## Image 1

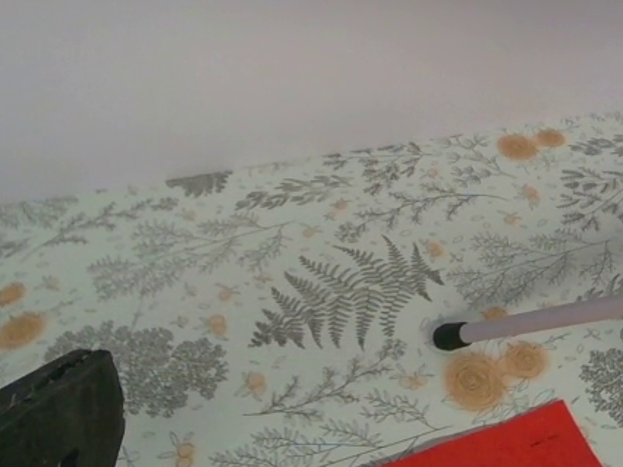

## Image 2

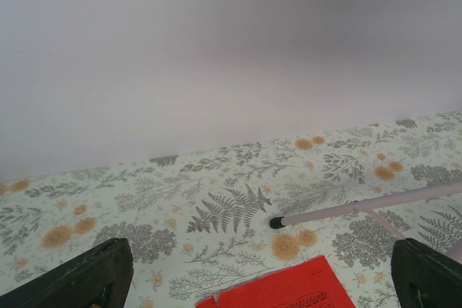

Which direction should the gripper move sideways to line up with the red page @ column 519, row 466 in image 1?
Right.
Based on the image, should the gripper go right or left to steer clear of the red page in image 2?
Left.
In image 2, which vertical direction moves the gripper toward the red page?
Down.
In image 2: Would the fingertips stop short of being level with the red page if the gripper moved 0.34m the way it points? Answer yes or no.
No.
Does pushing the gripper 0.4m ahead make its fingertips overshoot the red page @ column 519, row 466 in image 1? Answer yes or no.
Yes.
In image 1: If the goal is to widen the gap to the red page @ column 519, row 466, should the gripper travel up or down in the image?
Up.
